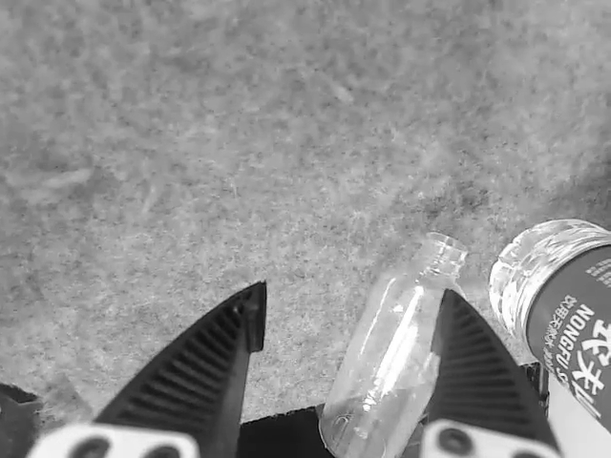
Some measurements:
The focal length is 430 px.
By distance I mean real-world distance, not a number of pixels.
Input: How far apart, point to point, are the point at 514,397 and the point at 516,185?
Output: 0.140 meters
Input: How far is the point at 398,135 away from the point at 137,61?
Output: 0.107 meters
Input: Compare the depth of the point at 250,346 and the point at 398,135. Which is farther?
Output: The point at 398,135
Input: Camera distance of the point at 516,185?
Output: 0.203 meters
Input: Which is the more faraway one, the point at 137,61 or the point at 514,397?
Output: The point at 137,61
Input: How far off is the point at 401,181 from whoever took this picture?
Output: 0.192 meters
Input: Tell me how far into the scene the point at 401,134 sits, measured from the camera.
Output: 0.185 meters
